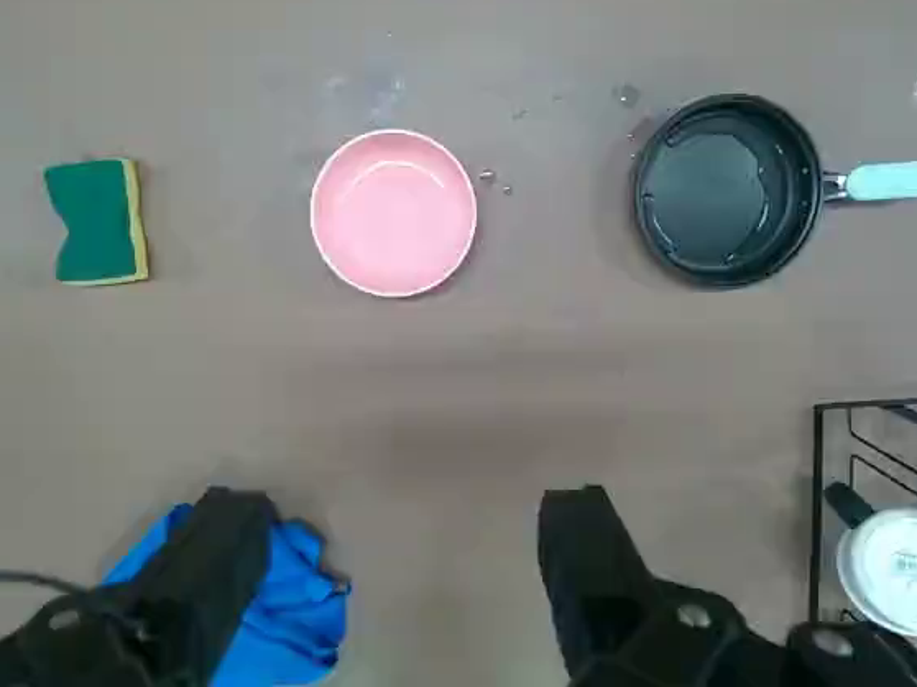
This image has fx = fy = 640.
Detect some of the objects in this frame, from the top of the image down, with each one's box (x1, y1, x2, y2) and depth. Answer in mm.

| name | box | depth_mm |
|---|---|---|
| pink plate | [311, 130, 477, 297] | 553 |
| green sponge | [44, 158, 148, 286] | 539 |

